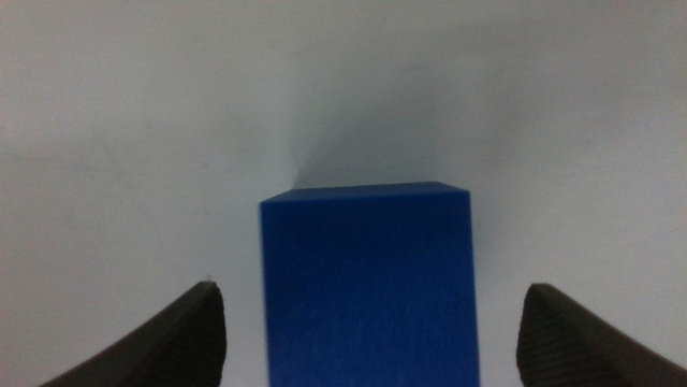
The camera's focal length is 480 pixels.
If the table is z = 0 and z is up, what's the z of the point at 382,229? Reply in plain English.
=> Its height is 4.8 cm.
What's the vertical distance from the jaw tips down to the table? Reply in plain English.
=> The drop is 4.4 cm.
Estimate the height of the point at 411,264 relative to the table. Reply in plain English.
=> Its height is 4.8 cm.
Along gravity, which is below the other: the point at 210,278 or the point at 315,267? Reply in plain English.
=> The point at 210,278 is lower.
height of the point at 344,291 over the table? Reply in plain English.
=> It's 4.8 cm up.
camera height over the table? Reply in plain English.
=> It's 16.2 cm up.
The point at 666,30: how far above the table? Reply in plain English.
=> Its height is 0.0 cm.
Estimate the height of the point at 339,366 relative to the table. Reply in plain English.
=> Its height is 4.9 cm.
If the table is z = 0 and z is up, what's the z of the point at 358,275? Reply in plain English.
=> It's 4.8 cm up.
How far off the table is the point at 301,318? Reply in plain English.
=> Its height is 4.9 cm.
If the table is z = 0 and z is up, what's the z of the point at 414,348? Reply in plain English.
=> Its height is 4.8 cm.
